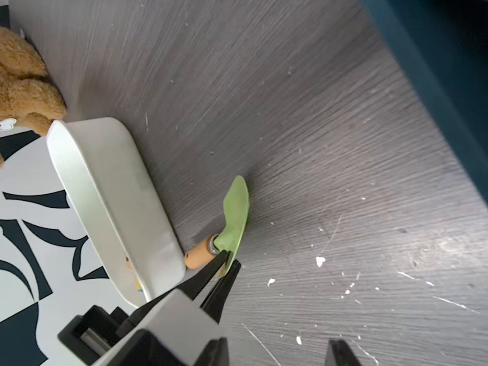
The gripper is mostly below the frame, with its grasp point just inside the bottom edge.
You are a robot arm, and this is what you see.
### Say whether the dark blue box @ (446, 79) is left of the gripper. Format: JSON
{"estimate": false}

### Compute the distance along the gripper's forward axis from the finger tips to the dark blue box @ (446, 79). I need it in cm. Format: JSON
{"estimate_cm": 2.0}

